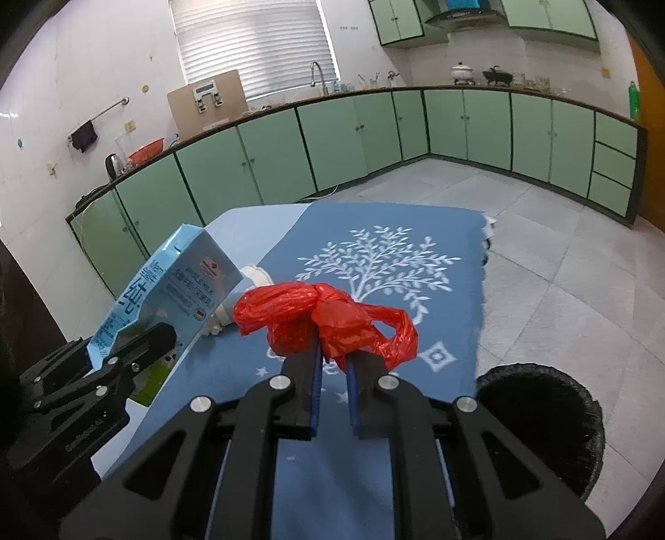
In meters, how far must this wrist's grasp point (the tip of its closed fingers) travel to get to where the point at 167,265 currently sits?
0.110

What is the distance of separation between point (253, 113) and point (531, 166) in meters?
2.102

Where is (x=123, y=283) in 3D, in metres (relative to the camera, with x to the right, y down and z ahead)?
(-1.448, 0.075, 1.314)

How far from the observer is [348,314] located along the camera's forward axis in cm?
10.6

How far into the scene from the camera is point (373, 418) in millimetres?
67

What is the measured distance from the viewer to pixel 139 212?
1.197 metres

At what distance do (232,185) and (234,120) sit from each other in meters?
0.449

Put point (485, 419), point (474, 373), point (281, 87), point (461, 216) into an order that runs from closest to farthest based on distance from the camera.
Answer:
1. point (485, 419)
2. point (474, 373)
3. point (461, 216)
4. point (281, 87)

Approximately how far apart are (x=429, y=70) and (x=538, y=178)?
69.83 inches

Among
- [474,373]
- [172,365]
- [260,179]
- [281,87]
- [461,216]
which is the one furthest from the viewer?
[281,87]

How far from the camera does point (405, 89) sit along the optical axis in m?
1.831

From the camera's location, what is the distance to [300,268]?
0.346m

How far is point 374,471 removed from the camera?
13.6 centimetres

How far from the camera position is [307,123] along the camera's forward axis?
5.191 feet

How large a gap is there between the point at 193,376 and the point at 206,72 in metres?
2.279

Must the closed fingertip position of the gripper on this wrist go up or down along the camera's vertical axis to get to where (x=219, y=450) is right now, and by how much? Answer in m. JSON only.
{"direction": "down", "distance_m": 0.019}

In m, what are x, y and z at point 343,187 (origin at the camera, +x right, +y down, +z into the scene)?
(0.076, -0.701, 2.025)

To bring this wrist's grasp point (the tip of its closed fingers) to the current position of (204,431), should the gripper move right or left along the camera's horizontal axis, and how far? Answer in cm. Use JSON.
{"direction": "left", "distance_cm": 3.7}

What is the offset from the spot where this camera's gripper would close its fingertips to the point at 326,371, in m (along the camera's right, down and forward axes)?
(-0.008, 0.052, 0.085)

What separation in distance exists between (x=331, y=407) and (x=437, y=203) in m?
1.566

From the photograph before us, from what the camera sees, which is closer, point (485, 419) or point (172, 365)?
point (485, 419)

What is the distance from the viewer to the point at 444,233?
0.338m

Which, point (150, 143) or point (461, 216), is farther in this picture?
point (150, 143)

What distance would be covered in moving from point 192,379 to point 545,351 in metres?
0.936

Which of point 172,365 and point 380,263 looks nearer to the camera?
point 172,365

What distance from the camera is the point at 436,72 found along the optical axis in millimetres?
2028

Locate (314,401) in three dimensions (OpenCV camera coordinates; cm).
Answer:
(-0.6, 4.1, 7.3)
